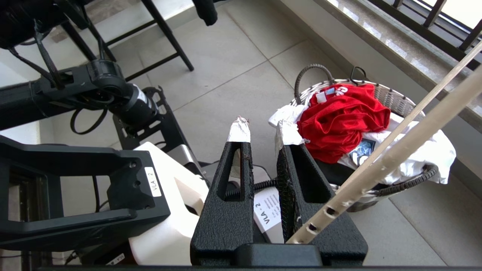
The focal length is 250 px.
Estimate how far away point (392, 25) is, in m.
0.847
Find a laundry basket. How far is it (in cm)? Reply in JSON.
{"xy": [400, 104], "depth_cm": 67.3}
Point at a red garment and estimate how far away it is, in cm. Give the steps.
Location: (343, 114)
Endpoints: (308, 139), (373, 95)
Apparent size = sqrt((373 - 308)^2 + (139 - 95)^2) = 78 px
True size ≈ 18.2 cm
Depth = focal length * true size / apparent size = 250 * 18.2 / 78 = 58.3 cm
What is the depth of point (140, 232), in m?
0.284
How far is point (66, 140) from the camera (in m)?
1.355
